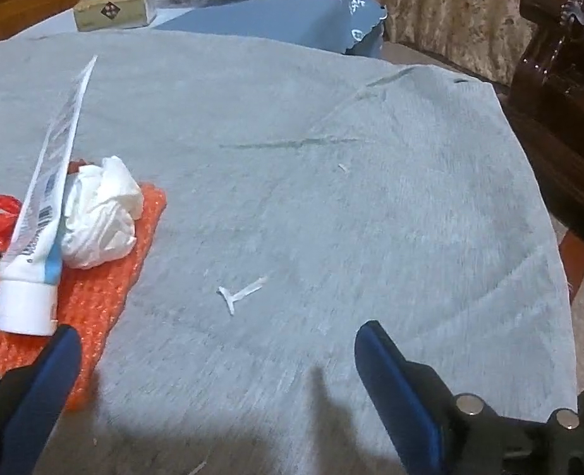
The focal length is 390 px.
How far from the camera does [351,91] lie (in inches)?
12.76

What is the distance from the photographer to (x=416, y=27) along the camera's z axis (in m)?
1.881

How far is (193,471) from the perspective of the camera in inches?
4.77

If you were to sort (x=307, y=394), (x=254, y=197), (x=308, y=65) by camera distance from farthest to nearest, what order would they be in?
1. (x=308, y=65)
2. (x=254, y=197)
3. (x=307, y=394)

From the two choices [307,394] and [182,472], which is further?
[307,394]

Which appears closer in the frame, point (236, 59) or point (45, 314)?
point (45, 314)

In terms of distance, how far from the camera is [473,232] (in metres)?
0.210

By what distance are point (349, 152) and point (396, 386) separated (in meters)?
0.193

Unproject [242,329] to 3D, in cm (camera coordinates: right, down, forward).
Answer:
(-2.1, 4.0, 16.5)

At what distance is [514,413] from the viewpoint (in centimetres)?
12.9

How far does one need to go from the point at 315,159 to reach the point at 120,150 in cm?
13.9

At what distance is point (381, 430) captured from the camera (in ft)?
0.446

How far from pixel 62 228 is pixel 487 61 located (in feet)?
7.020

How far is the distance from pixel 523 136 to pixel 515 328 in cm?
109.5

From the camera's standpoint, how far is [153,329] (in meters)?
0.161

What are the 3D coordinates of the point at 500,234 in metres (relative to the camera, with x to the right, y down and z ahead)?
(0.123, -0.001, 0.204)

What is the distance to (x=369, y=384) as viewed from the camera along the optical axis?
0.352 feet

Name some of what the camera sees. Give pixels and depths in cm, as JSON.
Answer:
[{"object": "tissue box", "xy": [114, 7], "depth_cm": 45.2}, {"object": "crumpled white tissue", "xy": [102, 213], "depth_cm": 14.6}, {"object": "small white scrap", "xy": [241, 292], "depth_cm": 17.8}]
